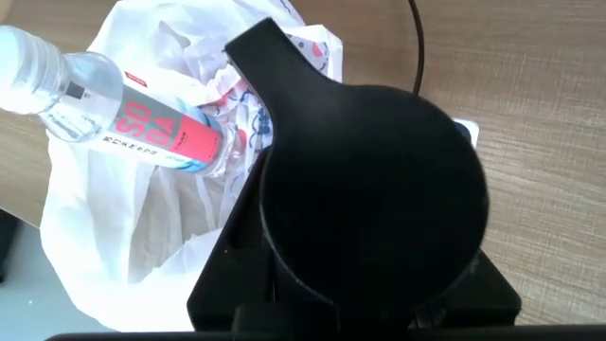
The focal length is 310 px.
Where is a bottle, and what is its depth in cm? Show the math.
Position in the image: (98, 107)
Endpoints: (96, 148), (120, 70)
Apparent size = sqrt((120 - 96)^2 + (148 - 70)^2) = 82 px
True size: about 5.1 cm
Distance from the camera = focal length * true size / apparent size = 310 * 5.1 / 82 = 19.3 cm
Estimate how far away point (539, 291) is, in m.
0.220
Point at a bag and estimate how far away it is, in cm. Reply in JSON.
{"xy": [135, 214], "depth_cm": 33.9}
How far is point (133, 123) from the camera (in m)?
0.196
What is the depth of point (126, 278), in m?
0.326
